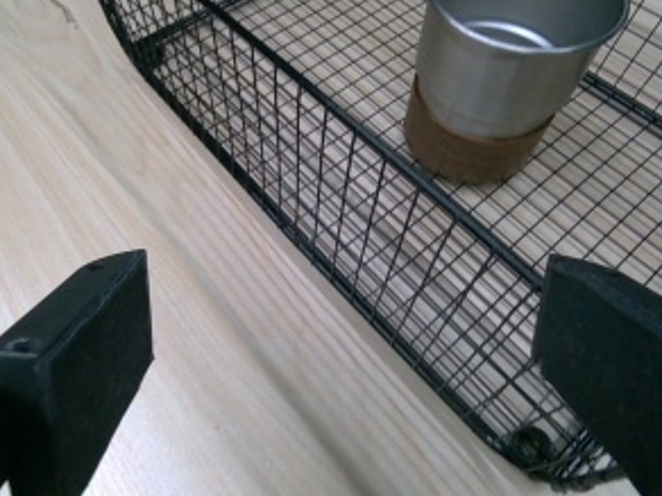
(1) Is point (41, 73) nearer to the camera than point (48, 318), or the other way round?
Solution: Point (48, 318).
(2) Give me the range from the camera to point (479, 10).
Solution: About 0.247 metres.
(3) how about point (30, 406), is it farther than 0.04 metres from the camera
Solution: Yes.
(4) From where this photo was taken, how far away is point (252, 225)?
Solution: About 0.249 metres.
